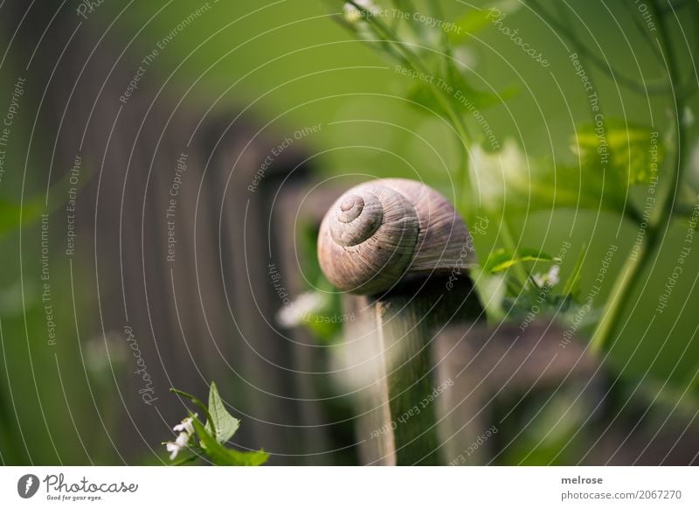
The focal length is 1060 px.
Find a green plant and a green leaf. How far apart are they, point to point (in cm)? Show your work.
Green plant: pixel (210, 435), depth ≈ 25.7 cm
Green leaf: pixel (536, 183), depth ≈ 28.8 cm
Offset in the image plane ≈ 10.6 cm
Depth offset = 28.8 − 25.7 = 3.1 cm
Distance = √(offset in the image plane² + depth offset²) = √(10.6² + 3.1²) = 11.0 cm
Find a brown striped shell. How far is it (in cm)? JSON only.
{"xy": [390, 236], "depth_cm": 25.5}
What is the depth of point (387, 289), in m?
0.258
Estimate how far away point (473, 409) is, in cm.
26.0
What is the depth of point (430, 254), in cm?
25.4
